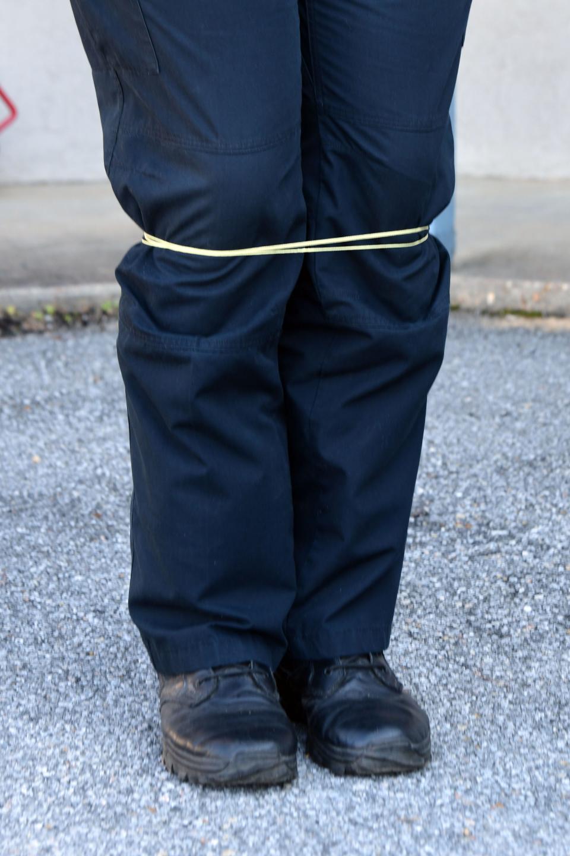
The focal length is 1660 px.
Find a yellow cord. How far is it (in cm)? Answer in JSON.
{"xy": [297, 244], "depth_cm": 142.6}
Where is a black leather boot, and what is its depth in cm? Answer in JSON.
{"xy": [355, 714], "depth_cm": 148.3}
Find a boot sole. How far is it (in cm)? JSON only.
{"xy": [230, 768], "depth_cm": 142.4}
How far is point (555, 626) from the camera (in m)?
1.77
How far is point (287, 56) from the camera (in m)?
1.36
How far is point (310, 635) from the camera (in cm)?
153.0
